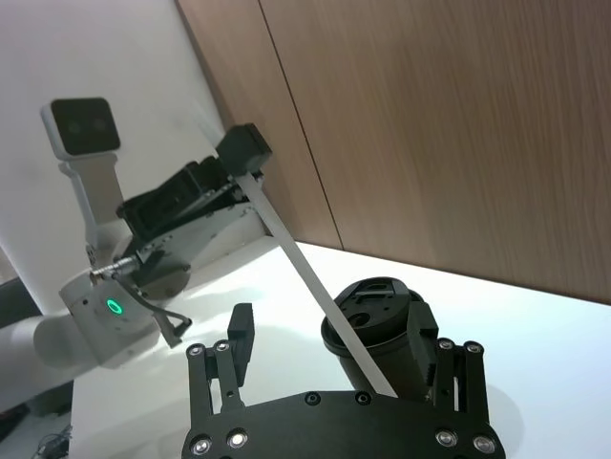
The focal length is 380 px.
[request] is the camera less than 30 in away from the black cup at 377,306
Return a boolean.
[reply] True
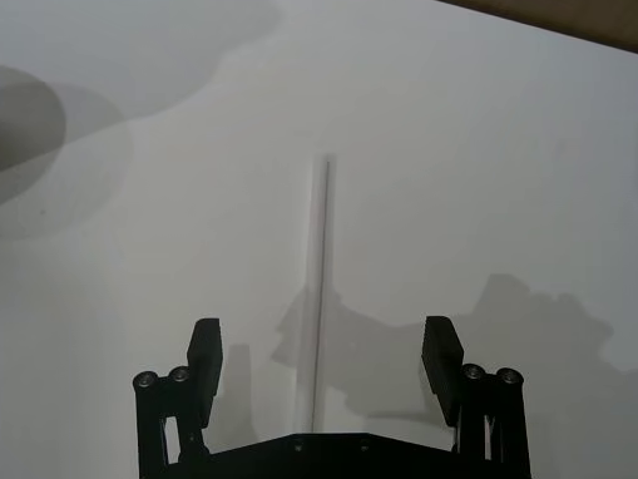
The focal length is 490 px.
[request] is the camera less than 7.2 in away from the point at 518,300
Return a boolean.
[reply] False
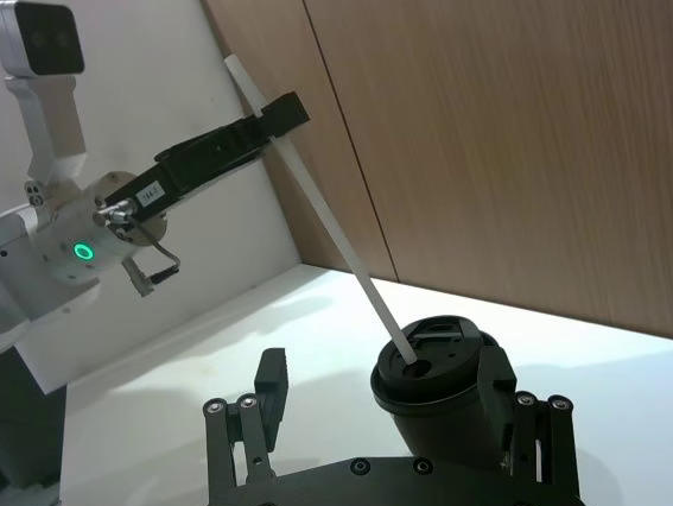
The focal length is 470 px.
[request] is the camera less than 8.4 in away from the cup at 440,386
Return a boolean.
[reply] False
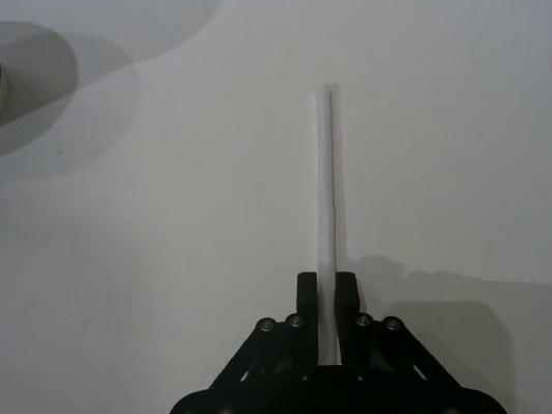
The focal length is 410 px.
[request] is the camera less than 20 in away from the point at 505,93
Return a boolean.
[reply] True
